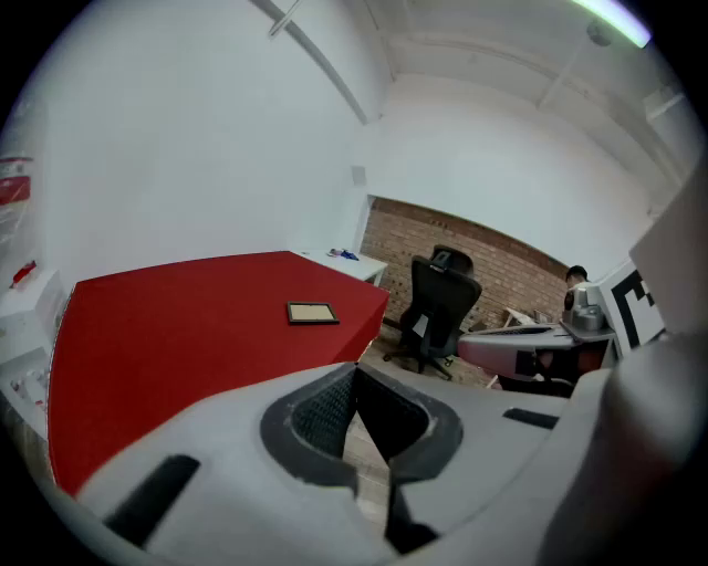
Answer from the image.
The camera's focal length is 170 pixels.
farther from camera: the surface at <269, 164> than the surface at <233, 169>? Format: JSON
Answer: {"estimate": true}
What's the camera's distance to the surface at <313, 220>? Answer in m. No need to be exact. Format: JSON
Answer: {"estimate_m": 1.3}
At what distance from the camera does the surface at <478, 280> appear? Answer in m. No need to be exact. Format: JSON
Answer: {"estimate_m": 1.6}
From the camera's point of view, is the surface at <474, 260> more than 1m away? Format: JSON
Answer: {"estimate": true}
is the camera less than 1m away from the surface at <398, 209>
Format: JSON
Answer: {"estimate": false}
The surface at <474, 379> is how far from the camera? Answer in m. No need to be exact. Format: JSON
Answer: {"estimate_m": 1.4}
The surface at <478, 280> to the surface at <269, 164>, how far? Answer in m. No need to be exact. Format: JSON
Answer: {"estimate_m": 2.1}
